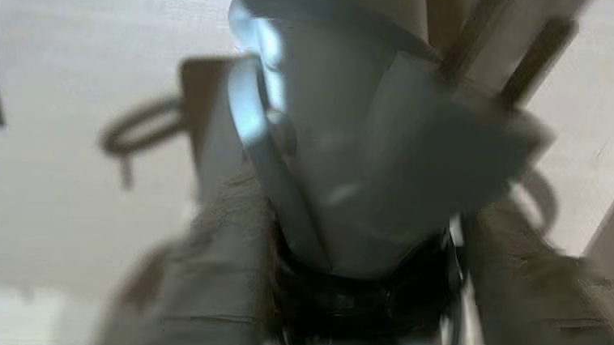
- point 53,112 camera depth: 17.8 centimetres
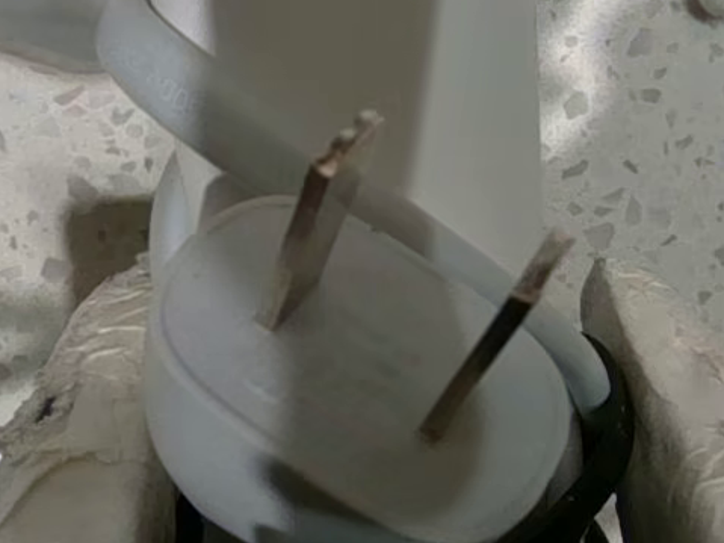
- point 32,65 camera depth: 16.6 centimetres
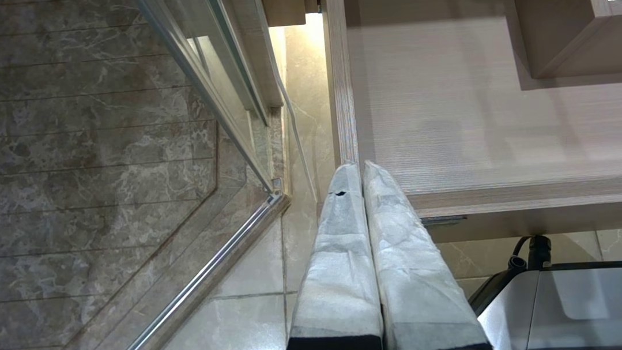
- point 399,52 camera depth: 49.3 centimetres
